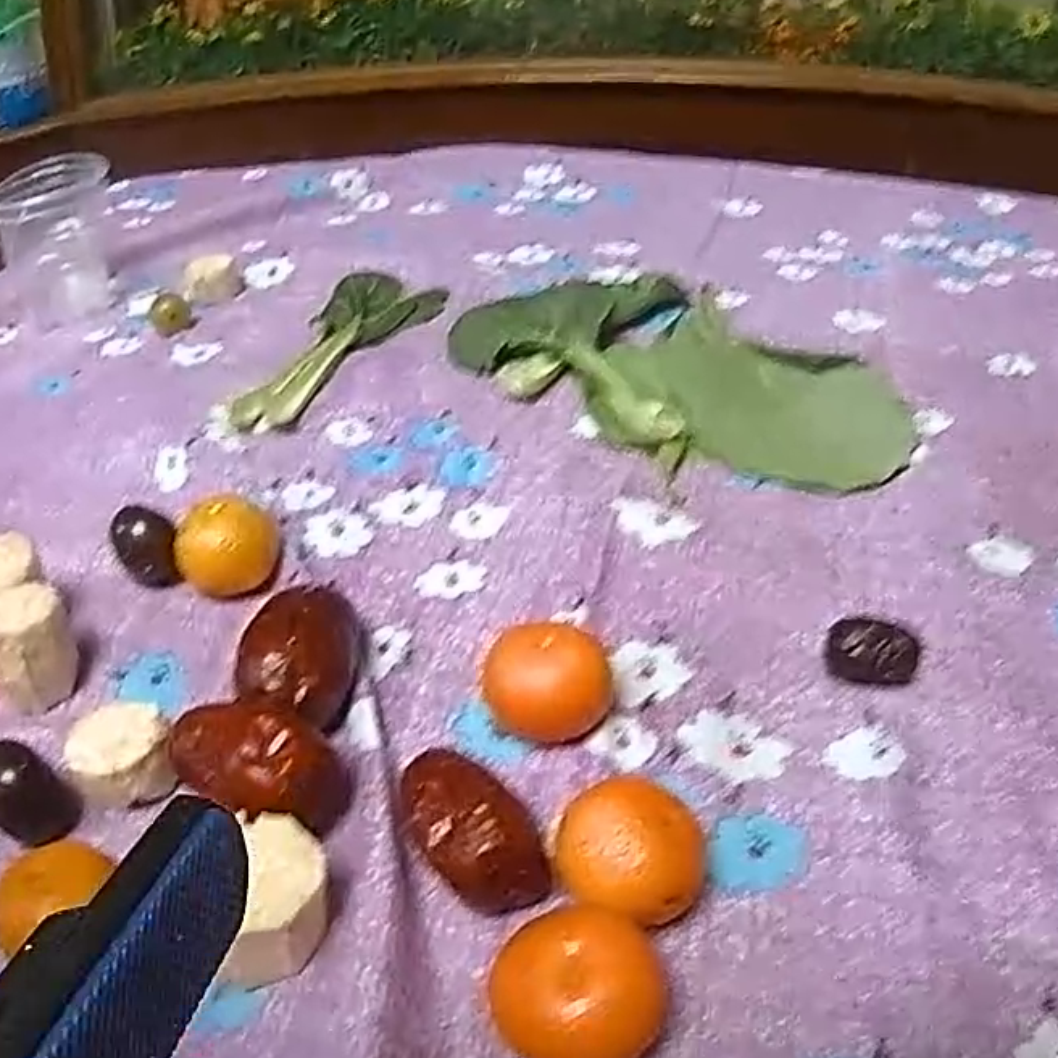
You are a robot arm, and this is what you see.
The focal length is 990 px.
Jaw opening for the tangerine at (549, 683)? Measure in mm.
33 mm
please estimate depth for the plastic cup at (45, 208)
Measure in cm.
45 cm
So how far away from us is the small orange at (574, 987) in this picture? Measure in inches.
7 in
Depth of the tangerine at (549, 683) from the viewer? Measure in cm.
24 cm
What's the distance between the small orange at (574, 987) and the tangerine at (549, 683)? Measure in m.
0.09 m
